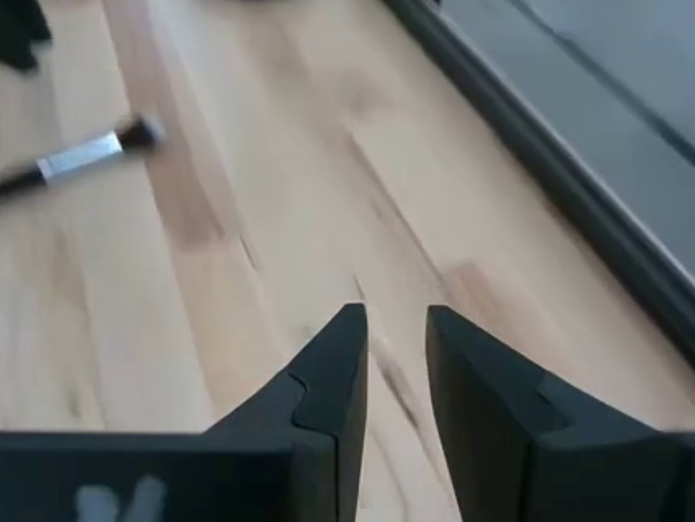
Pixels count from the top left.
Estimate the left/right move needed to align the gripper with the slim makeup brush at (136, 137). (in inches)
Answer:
5.5 inches left, more or less.
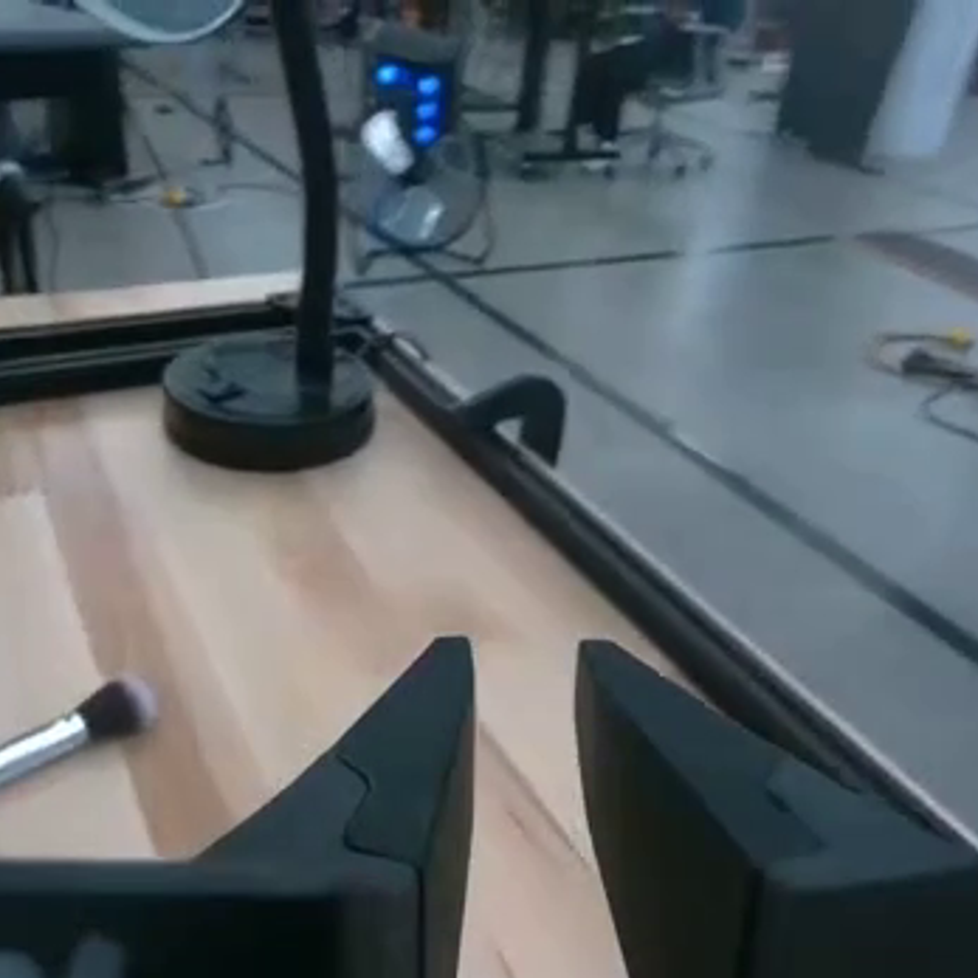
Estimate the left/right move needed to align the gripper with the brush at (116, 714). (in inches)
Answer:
5.1 inches left, more or less.
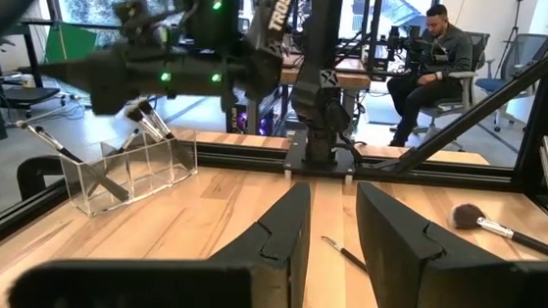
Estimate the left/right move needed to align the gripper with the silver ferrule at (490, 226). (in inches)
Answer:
9.7 inches right, more or less.
